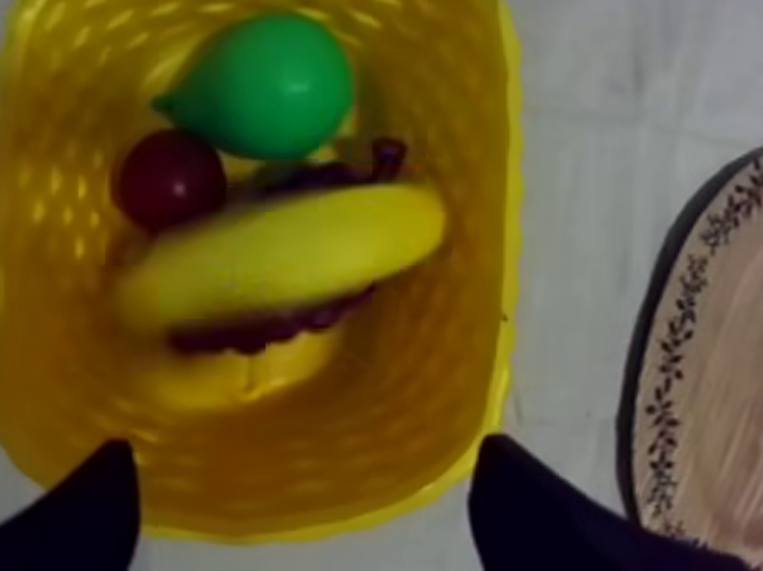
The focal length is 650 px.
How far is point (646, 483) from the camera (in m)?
0.34
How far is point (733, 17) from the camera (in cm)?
34.5
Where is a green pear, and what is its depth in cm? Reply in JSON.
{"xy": [269, 85], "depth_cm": 26.7}
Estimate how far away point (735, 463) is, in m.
0.34
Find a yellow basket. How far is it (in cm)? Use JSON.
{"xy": [32, 363], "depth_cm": 23.6}
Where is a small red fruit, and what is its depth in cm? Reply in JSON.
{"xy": [169, 179], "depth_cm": 28.0}
